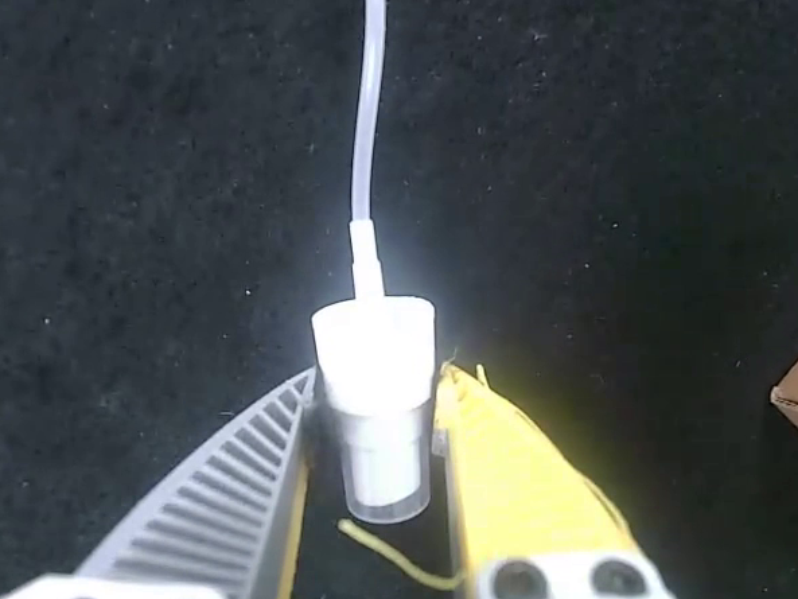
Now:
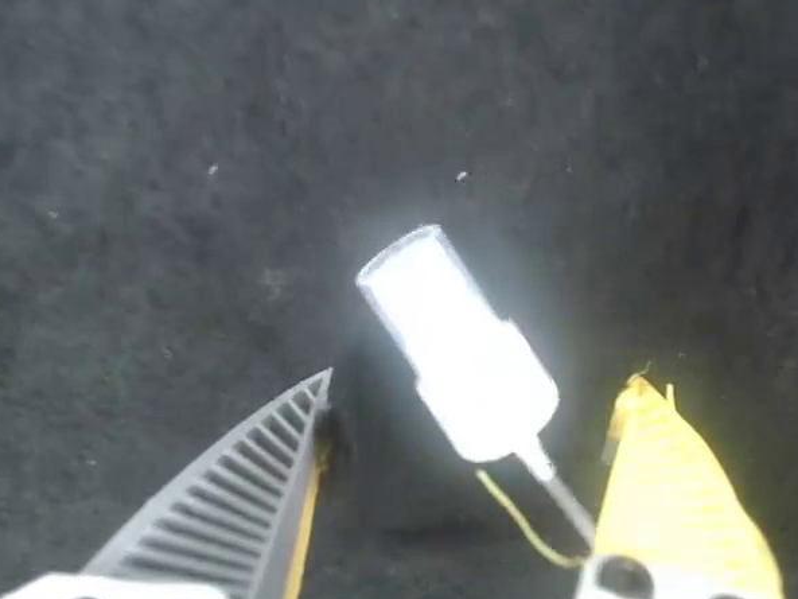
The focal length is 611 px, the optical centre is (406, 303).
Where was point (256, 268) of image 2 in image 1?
[92, 395]
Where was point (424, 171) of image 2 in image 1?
[220, 294]
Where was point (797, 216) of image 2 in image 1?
[521, 282]
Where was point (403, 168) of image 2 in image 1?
[202, 294]
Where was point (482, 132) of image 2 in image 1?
[259, 258]
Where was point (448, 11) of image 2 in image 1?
[215, 178]
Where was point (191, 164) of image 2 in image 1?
[31, 318]
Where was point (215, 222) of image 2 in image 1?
[55, 362]
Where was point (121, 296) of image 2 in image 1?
out of view
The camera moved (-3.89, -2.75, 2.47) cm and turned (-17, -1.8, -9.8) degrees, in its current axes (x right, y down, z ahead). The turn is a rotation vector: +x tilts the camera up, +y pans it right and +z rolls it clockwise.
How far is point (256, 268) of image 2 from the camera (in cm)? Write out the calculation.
Same point in image 1: (92, 395)
Lens distortion: small
Without the rotation = (92, 395) rotated by (17, 1.8, 9.8) degrees = (117, 160)
Disparity in x = 117 − 256 = -139 px
Pixels from centre = 117 − 406 = -289 px
Depth = (focal length × move right − pixels from centre × move ahead) ÷ disparity = (611 × (-3.89) − (-289) × 2.47) ÷ (-139) = (-2376.79 − (-713.83)) ÷ (-139) = -1662.96 ÷ (-139) = 12.0 cm
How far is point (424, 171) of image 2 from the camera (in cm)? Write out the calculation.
Same point in image 1: (220, 294)
Lens distortion: small
Without the rotation = (220, 294) rotated by (17, 1.8, 9.8) degrees = (251, 76)
Disparity in x = 251 − 424 = -173 px
Pixels from centre = 251 − 406 = -155 px
Depth = (focal length × move right − pixels from centre × move ahead) ÷ disparity = (611 × (-3.89) − (-155) × 2.47) ÷ (-173) = (-2376.79 − (-382.85)) ÷ (-173) = -1993.94 ÷ (-173) = 11.5 cm
